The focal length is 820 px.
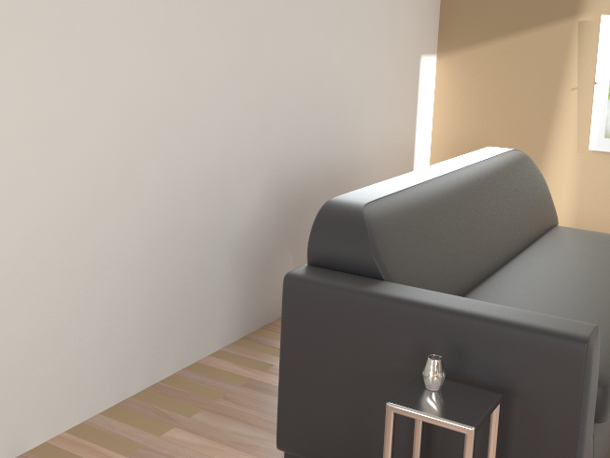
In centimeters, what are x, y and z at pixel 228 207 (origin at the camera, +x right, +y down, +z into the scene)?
(-33, -9, 356)

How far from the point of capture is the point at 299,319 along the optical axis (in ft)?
8.49

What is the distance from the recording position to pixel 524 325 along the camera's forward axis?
7.43 feet

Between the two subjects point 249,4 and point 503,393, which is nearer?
point 503,393

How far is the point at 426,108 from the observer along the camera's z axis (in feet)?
18.0

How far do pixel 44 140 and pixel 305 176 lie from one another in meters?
1.79

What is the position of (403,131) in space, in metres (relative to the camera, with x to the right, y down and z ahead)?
(0.61, -0.61, 5.17)

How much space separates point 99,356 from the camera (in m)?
2.97

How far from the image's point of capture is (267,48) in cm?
364

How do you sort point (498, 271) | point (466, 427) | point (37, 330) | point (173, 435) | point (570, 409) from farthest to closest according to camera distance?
point (498, 271) → point (173, 435) → point (37, 330) → point (570, 409) → point (466, 427)

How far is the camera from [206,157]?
3.36 metres

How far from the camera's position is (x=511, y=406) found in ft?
7.57

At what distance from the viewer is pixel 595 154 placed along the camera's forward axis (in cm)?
515

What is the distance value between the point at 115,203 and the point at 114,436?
80 centimetres

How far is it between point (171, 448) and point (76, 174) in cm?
97

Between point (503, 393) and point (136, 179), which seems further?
point (136, 179)

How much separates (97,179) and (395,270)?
3.47 feet

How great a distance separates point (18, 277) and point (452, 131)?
3.63 meters

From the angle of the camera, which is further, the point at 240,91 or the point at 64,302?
the point at 240,91

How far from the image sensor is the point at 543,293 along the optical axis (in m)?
3.13

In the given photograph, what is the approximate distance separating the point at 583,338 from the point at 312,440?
2.98ft

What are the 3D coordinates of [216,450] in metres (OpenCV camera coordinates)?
(-0.30, 0.74, 2.83)

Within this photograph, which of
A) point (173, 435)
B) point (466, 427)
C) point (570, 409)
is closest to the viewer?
point (466, 427)
